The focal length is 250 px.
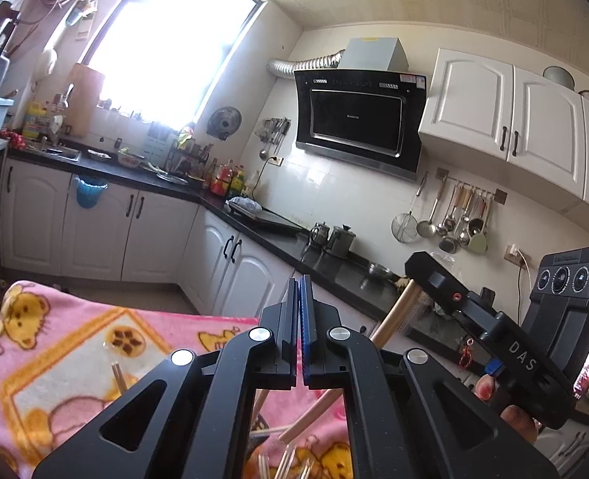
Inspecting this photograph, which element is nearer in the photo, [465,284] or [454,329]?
[454,329]

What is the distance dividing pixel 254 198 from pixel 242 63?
1.229 metres

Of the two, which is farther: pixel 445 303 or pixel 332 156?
pixel 332 156

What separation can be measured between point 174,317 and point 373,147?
1.282m

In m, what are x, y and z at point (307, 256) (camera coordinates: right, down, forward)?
(0.056, 0.074, 1.088)

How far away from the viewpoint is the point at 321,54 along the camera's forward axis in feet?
5.723

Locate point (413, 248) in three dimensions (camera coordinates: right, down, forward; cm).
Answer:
(64.1, 5.2, 122.5)

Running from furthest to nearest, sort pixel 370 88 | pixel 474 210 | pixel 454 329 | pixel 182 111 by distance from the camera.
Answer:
pixel 182 111, pixel 370 88, pixel 474 210, pixel 454 329

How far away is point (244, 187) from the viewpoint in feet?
6.192

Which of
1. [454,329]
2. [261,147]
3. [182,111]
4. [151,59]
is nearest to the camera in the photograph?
[454,329]

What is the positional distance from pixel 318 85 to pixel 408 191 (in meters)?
0.853

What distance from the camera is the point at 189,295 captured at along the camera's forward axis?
1.462 meters

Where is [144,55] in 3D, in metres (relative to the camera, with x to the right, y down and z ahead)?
(-1.123, -1.346, 1.180)

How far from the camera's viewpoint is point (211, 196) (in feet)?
5.195

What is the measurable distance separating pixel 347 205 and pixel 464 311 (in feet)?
4.649

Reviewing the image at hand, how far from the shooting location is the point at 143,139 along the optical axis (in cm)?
144.4

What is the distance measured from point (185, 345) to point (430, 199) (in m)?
1.292

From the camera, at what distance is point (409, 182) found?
49.78 inches

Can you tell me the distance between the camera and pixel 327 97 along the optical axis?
1340 millimetres

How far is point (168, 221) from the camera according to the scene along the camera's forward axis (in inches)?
52.58

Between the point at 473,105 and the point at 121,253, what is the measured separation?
199.8 centimetres

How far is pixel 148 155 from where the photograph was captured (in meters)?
1.515
